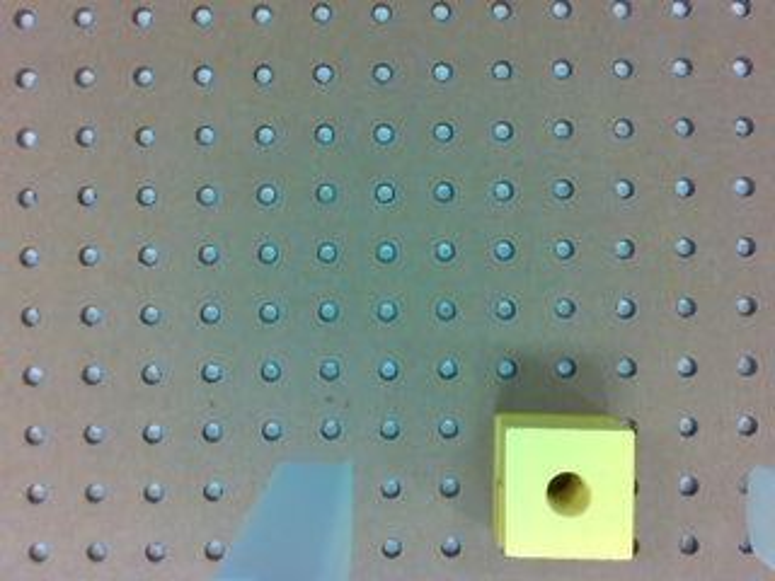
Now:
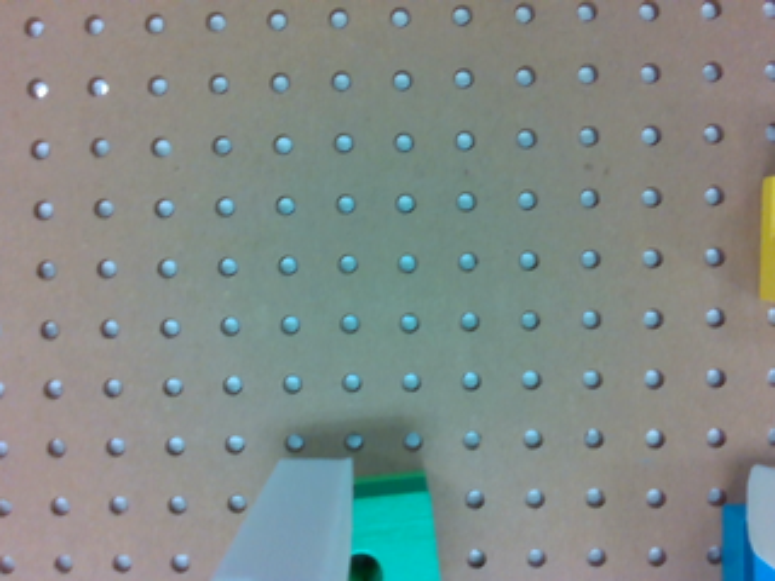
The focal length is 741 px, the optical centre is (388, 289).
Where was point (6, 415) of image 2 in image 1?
out of view
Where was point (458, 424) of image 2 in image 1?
out of view
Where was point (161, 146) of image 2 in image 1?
out of view
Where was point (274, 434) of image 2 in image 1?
out of view
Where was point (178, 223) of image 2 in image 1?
out of view
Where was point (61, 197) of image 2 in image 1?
out of view
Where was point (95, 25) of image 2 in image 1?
out of view
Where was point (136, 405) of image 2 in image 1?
out of view
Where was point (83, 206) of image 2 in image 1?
out of view
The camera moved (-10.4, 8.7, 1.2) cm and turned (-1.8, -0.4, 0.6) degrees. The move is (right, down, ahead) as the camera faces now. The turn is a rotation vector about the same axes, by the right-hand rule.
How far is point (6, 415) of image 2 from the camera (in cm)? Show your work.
In image 1: out of view, so can't triangulate
Depth ~ 31.0 cm
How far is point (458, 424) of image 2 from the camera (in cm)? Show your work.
In image 1: out of view, so can't triangulate
Depth ~ 30.8 cm
